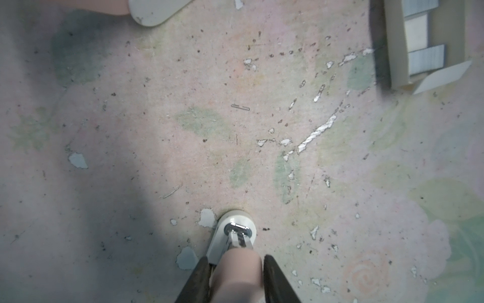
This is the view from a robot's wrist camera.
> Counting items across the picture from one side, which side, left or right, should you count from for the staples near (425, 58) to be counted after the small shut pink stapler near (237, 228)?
left
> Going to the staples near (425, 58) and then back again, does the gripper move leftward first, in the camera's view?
no
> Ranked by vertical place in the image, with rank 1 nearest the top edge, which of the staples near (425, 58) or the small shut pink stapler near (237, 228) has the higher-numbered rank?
the small shut pink stapler
